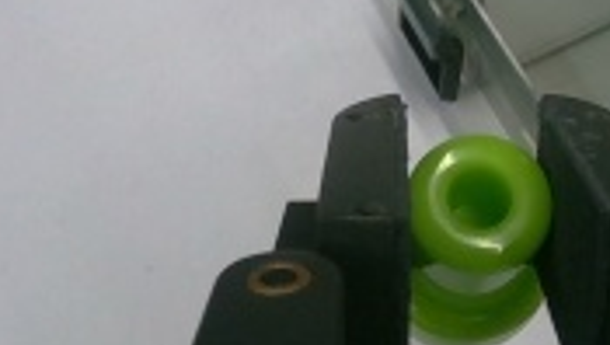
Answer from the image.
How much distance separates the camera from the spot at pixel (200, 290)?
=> About 7.7 in
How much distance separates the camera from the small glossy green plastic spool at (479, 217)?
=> About 3.9 in
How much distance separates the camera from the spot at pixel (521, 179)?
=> About 3.7 in
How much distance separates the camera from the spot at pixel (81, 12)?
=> About 9.4 in
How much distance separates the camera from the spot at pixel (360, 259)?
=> About 3.1 in
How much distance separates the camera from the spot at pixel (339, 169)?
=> About 3.5 in
